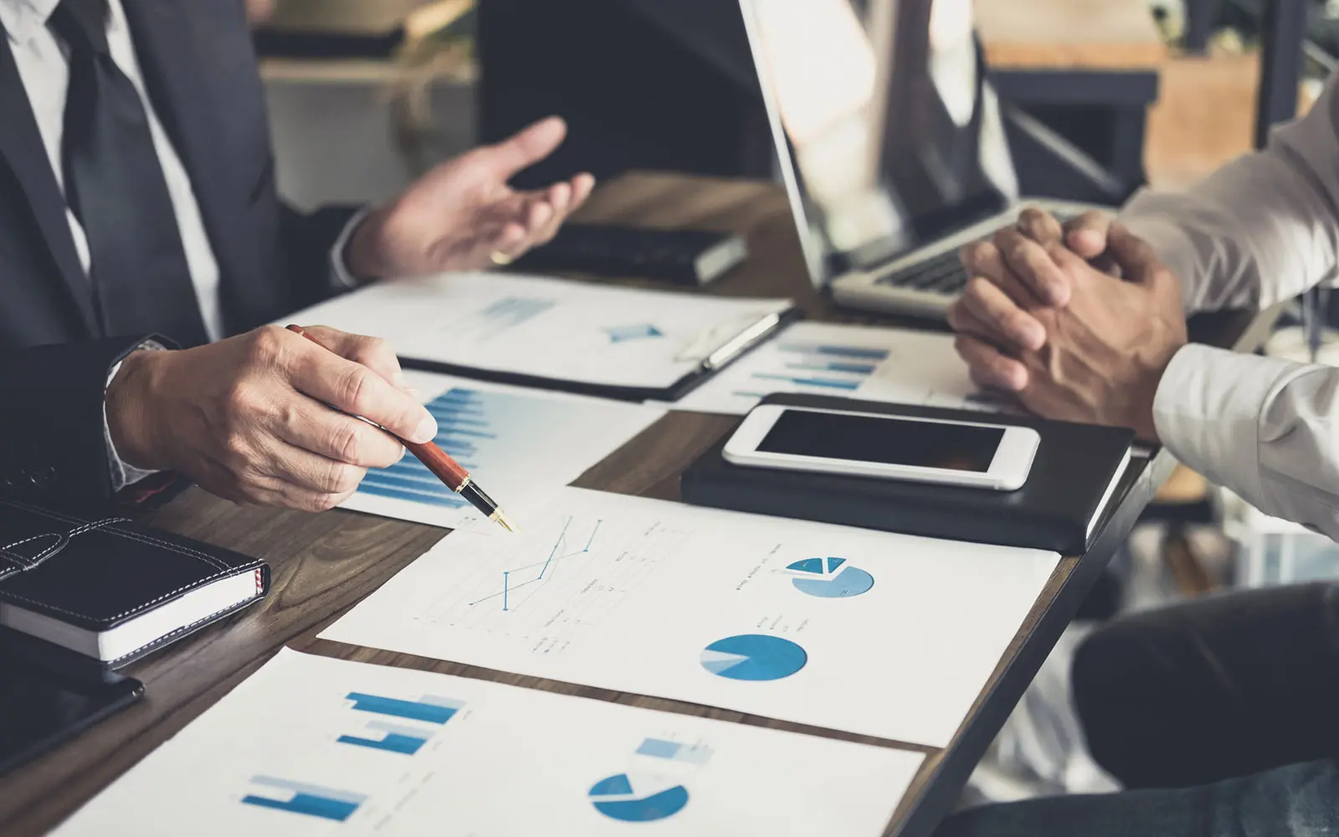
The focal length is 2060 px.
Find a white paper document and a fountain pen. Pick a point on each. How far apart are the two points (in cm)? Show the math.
White paper document: at (718, 613), depth ≈ 83.1 cm
Fountain pen: at (441, 465), depth ≈ 89.5 cm
Difference in the image plane ≈ 13.2 cm
Depth difference = 89.5 − 83.1 = 6.4 cm
Total distance = √(difference in the image plane² + depth difference²) = √(13.2² + 6.4²) = 14.7 cm
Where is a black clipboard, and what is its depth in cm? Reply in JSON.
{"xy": [618, 390], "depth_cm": 106.4}
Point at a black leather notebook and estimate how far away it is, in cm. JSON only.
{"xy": [939, 508], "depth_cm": 88.5}
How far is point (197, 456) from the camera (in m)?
0.915
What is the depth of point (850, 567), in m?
0.864
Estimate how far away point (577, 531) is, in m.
0.907
